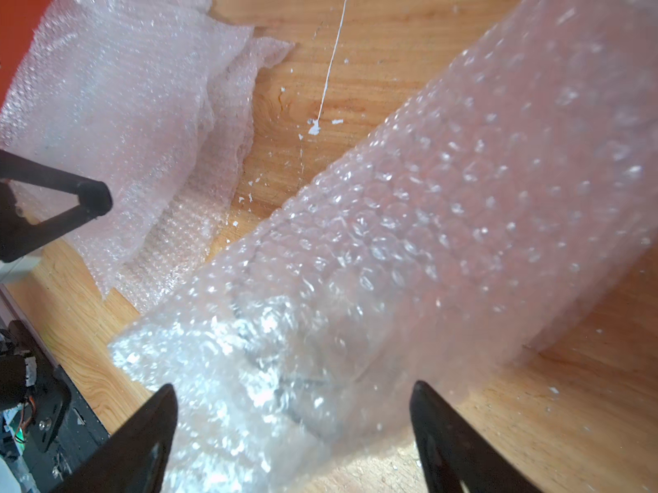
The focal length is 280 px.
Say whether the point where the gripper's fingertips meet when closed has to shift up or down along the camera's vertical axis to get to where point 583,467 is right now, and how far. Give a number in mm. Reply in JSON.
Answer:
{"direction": "down", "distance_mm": 54}

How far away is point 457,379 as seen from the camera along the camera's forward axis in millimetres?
176

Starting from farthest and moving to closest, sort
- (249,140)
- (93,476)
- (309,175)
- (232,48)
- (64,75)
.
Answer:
(64,75) > (232,48) > (249,140) > (309,175) > (93,476)

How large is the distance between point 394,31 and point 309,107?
8.6cm

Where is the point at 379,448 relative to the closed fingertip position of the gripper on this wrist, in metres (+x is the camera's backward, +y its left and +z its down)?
(-0.090, -0.042, 0.072)

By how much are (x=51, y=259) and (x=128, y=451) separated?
1.563ft

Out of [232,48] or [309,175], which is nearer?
[309,175]

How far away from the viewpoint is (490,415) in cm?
17.2

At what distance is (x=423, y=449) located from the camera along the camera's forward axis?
94 millimetres

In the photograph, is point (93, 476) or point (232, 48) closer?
point (93, 476)

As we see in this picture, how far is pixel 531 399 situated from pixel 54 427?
1.547 ft

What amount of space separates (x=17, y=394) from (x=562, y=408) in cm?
53.7

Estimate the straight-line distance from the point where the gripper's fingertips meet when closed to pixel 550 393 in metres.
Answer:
0.148

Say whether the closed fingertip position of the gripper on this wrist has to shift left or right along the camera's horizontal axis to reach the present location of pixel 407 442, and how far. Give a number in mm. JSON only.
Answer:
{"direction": "right", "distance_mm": 59}

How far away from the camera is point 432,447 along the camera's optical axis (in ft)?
0.294

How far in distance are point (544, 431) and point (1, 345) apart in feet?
2.033

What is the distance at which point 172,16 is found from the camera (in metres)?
0.328

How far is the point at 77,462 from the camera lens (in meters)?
0.283

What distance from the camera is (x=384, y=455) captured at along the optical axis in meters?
0.185

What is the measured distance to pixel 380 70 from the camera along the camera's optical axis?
9.04 inches

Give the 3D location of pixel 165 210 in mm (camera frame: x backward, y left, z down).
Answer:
(-289, 184, -37)

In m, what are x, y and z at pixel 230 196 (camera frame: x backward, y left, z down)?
(-0.261, 0.099, -0.046)

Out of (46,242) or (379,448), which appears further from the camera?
(379,448)

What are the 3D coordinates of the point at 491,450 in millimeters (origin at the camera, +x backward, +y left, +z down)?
(-72, -38, 45)

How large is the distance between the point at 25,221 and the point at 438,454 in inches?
9.02

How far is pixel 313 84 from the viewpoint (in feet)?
0.821

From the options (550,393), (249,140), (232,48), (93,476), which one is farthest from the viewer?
(232,48)
